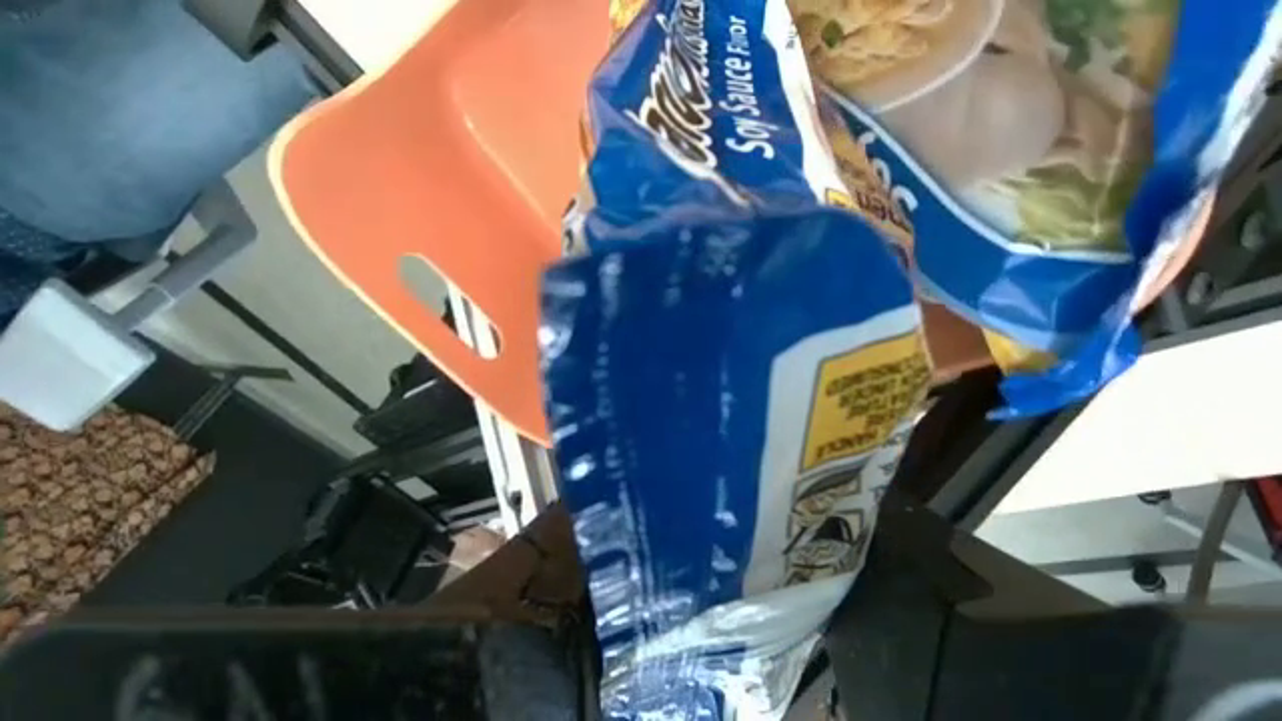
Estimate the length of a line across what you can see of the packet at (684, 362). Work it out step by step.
Physical span ≈ 3.1 cm
Endpoints: (546, 378), (920, 336)
Apparent span = √((920 − 546)² + (378 − 336)²) = 376 px
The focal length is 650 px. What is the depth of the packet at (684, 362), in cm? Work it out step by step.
Depth = focal length × physical span ÷ apparent span = 650 × 3.1 ÷ 376 = 5.4 cm
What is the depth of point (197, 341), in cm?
163.7
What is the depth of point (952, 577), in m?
0.06
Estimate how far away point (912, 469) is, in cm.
15.8
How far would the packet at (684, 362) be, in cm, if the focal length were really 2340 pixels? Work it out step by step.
Depth = focal length × physical span ÷ apparent span = 2340 × 3.1 ÷ 376 = 19.3 cm
